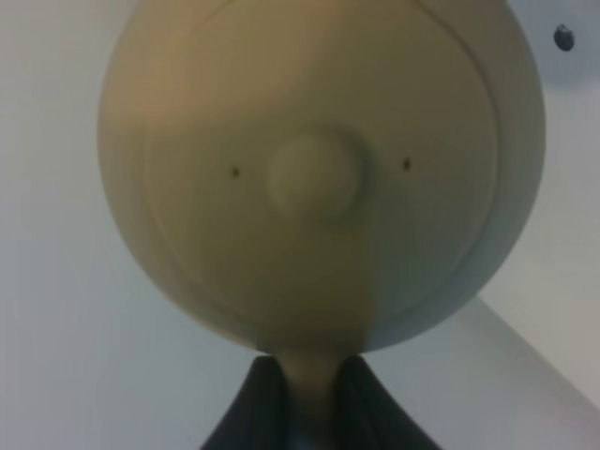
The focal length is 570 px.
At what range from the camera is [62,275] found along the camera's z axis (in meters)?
0.323

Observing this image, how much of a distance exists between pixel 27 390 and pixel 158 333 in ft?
0.258

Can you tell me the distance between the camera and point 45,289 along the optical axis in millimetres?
322

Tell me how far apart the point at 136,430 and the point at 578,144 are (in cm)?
29.4

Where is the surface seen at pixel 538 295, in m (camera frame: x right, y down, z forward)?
(0.128, 0.039, 0.307)

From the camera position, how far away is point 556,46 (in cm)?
17.6

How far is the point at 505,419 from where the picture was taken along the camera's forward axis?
1.205 ft

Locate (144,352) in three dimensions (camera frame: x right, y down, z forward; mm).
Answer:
(-91, 77, 341)

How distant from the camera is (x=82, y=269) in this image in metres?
0.325

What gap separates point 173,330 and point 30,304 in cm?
8.0

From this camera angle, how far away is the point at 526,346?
356mm

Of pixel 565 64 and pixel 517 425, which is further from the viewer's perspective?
pixel 517 425

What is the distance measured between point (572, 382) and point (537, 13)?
266mm

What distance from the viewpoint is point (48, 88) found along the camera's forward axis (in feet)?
0.961

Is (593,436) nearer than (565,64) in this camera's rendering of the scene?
No

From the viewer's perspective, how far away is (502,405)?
365 mm
